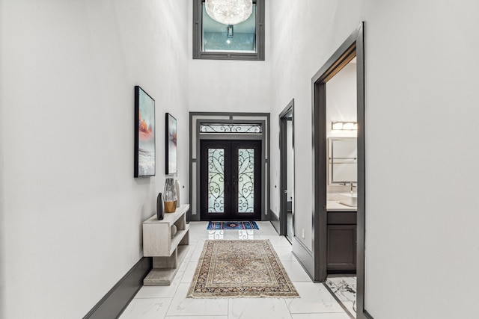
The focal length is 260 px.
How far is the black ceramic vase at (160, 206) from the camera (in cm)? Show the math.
Edge pixels: (159, 192), (160, 220)
True size: about 32.6 cm
Size in the image = sqrt((160 - 159)^2 + (220 - 192)^2) = 28 px
Distance = focal length * true size / size in the image = 260 * 32.6 / 28 = 302.7 cm
